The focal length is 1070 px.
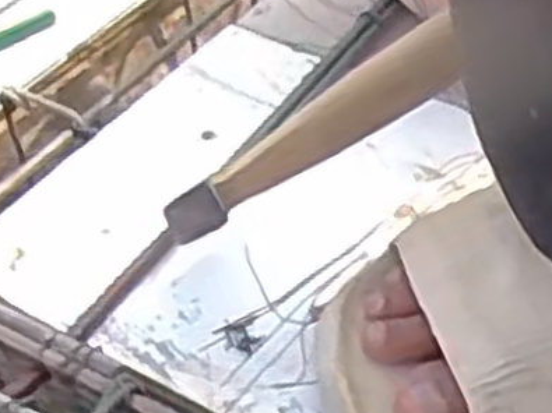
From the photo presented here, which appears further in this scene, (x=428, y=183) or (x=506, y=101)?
(x=428, y=183)

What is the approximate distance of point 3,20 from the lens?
763mm

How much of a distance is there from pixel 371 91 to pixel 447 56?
3.8cm

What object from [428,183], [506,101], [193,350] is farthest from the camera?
[428,183]

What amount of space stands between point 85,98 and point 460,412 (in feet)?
1.381

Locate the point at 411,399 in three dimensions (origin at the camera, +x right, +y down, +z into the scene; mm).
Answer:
(58, 84, 475)

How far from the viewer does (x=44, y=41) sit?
76.4 cm

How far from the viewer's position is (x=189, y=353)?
53.8cm

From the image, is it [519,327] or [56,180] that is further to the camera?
[56,180]

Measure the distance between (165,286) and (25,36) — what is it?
28.0 centimetres

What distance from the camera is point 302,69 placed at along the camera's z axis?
27.57 inches

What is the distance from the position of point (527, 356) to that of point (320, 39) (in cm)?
30.9

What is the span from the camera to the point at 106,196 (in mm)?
621

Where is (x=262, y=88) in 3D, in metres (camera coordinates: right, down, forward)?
(-0.009, -0.076, 0.690)

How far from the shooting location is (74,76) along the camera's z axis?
30.54 inches

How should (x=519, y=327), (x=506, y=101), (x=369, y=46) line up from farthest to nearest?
1. (x=369, y=46)
2. (x=519, y=327)
3. (x=506, y=101)

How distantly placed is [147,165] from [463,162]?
7.25 inches

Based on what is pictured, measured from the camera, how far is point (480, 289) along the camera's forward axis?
1.584 ft

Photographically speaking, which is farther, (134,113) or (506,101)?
(134,113)

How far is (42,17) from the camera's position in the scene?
771 mm

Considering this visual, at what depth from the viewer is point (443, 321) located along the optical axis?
1.578 ft

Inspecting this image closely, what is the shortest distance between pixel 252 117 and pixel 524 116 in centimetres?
31.0

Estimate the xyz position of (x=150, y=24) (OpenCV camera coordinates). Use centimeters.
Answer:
(-9.8, -14.2, 82.8)
